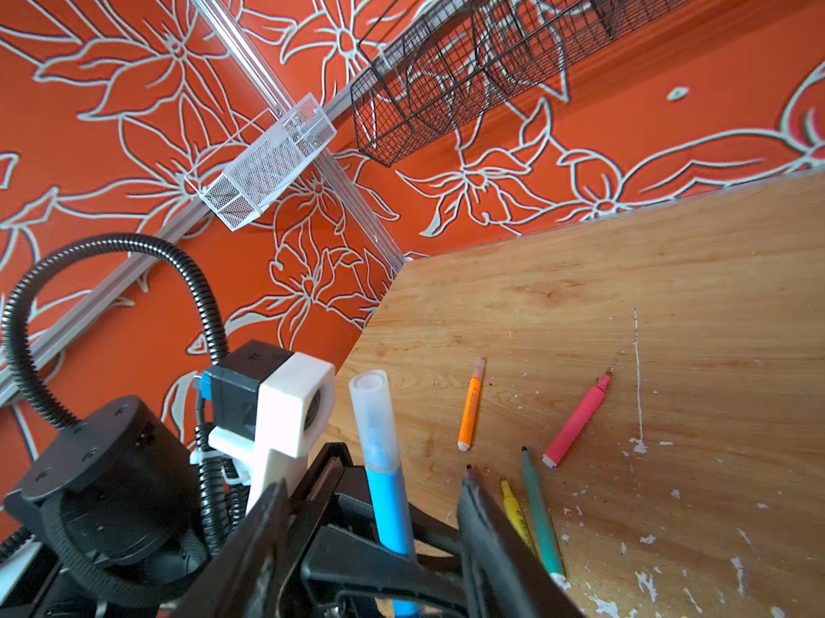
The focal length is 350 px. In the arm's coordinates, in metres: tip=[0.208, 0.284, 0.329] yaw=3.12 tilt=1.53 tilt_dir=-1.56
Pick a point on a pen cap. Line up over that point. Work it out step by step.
Pen cap: at (373, 387)
Going straight down, the gripper lands: below the image
Error right in the image ≈ 0.005 m
Error up in the image ≈ 0.032 m
Image right, in the arm's axes = (cos(yaw), sin(yaw)) = (cos(3.12), sin(3.12)) = (-1.000, 0.022)
Image up, in the arm's axes = (-sin(yaw), cos(yaw)) = (-0.022, -1.000)
Move = error right × image right + error up × image up = 0.005 × (-1.000, 0.022) + 0.032 × (-0.022, -1.000) = (-0.006, -0.032) m
Target = tip + move = (0.208, 0.284) + (-0.006, -0.032) = (0.202, 0.252) m
Length of the move = √((-0.006)² + (-0.032)²) = 0.033 m
Lined up before the move (within 0.02 m)? 0.033 ≥ 0.02, so no
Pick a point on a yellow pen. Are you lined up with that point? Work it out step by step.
Yellow pen: at (507, 492)
Going straight down, the gripper lands: below the image
Error right in the image ≈ -0.050 m
Error up in the image ≈ 0.170 m
Image right, in the arm's axes = (cos(yaw), sin(yaw)) = (cos(3.12), sin(3.12)) = (-1.000, 0.022)
Image up, in the arm's axes = (-sin(yaw), cos(yaw)) = (-0.022, -1.000)
Move = error right × image right + error up × image up = -0.050 × (-1.000, 0.022) + 0.170 × (-0.022, -1.000) = (0.046, -0.171) m
Target = tip + move = (0.208, 0.284) + (0.046, -0.171) = (0.254, 0.113) m
Length of the move = √(0.046² + (-0.171)²) = 0.177 m
Lined up (within 0.02 m)? 0.177 ≥ 0.02, so no
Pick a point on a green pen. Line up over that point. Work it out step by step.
Green pen: at (538, 509)
Going straight down, the gripper lands: below the image
Error right in the image ≈ -0.026 m
Error up in the image ≈ 0.144 m
Image right, in the arm's axes = (cos(yaw), sin(yaw)) = (cos(3.12), sin(3.12)) = (-1.000, 0.022)
Image up, in the arm's axes = (-sin(yaw), cos(yaw)) = (-0.022, -1.000)
Move = error right × image right + error up × image up = -0.026 × (-1.000, 0.022) + 0.144 × (-0.022, -1.000) = (0.023, -0.145) m
Target = tip + move = (0.208, 0.284) + (0.023, -0.145) = (0.231, 0.139) m
Length of the move = √(0.023² + (-0.145)²) = 0.147 m
Lined up before the move (within 0.02 m)? 0.147 ≥ 0.02, so no
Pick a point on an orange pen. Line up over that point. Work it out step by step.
Orange pen: at (469, 417)
Going straight down, the gripper lands: below the image
Error right in the image ≈ -0.064 m
Error up in the image ≈ 0.276 m
Image right, in the arm's axes = (cos(yaw), sin(yaw)) = (cos(3.12), sin(3.12)) = (-1.000, 0.022)
Image up, in the arm's axes = (-sin(yaw), cos(yaw)) = (-0.022, -1.000)
Move = error right × image right + error up × image up = -0.064 × (-1.000, 0.022) + 0.276 × (-0.022, -1.000) = (0.058, -0.277) m
Target = tip + move = (0.208, 0.284) + (0.058, -0.277) = (0.266, 0.007) m
Length of the move = √(0.058² + (-0.277)²) = 0.283 m
Lined up before the move (within 0.02 m)? 0.283 ≥ 0.02, so no
